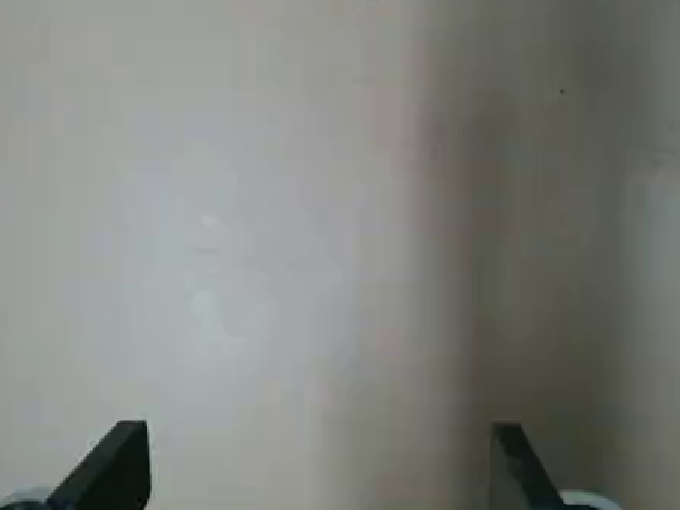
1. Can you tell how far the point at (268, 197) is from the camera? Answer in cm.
55.5 centimetres.
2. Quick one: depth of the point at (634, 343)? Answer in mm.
Somewhere near 581 millimetres.
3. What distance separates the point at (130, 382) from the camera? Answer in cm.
I'd estimate 60.1 centimetres.
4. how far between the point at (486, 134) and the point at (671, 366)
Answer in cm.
Just about 30.7 centimetres.
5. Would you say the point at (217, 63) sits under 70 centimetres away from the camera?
yes
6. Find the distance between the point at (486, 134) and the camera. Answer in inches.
Maybe 21.1 inches.
